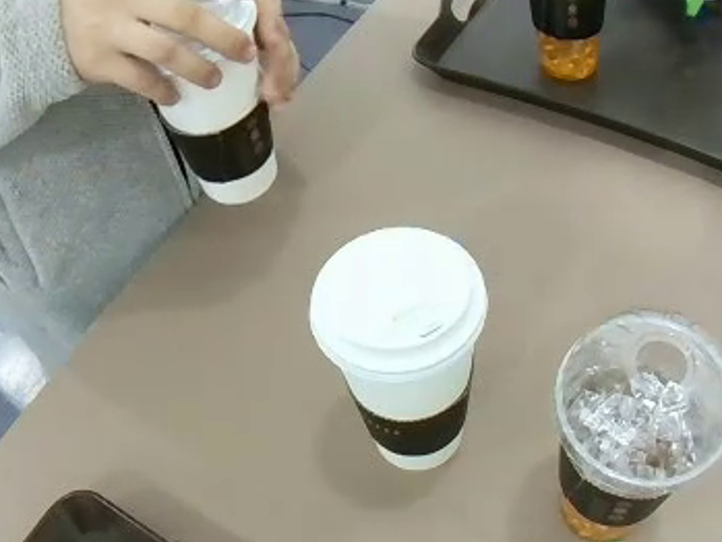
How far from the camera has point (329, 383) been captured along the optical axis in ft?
1.770

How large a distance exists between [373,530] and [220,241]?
0.944 feet

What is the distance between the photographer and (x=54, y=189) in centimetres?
58.3

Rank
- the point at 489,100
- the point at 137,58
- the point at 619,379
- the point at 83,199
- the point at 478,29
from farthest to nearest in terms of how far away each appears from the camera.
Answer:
1. the point at 478,29
2. the point at 489,100
3. the point at 83,199
4. the point at 137,58
5. the point at 619,379

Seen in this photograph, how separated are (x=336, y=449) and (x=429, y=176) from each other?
0.258m

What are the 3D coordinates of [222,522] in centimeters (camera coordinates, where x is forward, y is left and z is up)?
(48.4, 9.3, -17.1)

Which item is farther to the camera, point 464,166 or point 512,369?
point 464,166

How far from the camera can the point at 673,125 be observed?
2.113 feet

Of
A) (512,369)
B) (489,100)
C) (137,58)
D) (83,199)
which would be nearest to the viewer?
(137,58)

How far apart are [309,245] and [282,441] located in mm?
175

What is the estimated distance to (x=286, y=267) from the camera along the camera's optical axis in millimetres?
608

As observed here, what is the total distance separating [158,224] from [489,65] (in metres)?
0.358

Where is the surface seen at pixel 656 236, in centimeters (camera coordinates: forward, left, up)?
(57.8, -24.0, 3.1)

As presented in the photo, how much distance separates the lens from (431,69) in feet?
2.286

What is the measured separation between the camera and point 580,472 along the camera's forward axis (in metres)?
0.345

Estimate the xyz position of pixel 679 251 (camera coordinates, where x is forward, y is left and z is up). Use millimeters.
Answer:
(566, -255, 20)

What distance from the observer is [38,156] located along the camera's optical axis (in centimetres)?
55.7

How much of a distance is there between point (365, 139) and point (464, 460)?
1.048 feet

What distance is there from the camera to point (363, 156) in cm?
67.3

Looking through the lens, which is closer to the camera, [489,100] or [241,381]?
[241,381]

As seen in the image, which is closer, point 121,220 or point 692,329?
point 692,329

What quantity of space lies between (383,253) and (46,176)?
1.083ft

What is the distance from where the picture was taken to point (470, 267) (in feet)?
1.241
